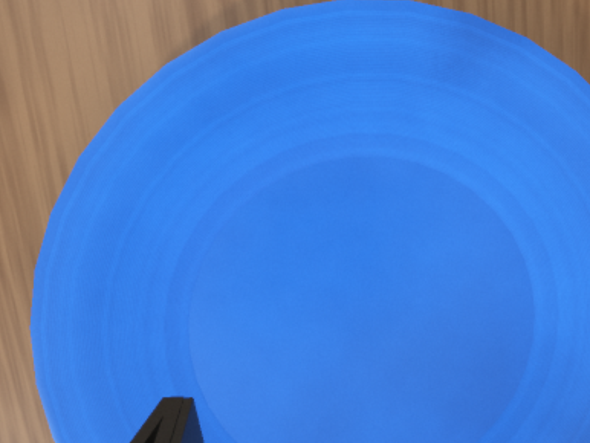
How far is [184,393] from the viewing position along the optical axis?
0.205m

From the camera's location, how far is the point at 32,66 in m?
0.194

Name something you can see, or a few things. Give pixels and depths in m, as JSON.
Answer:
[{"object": "plate", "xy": [363, 303], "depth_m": 0.204}]

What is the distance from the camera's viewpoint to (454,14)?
0.176m

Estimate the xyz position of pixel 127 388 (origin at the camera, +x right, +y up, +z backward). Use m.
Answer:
(-0.056, -0.057, -0.199)

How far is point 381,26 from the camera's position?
177mm

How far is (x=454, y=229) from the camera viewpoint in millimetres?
200

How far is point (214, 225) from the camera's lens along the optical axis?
197 millimetres

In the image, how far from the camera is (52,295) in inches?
7.37

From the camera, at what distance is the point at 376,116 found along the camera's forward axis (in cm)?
18.9
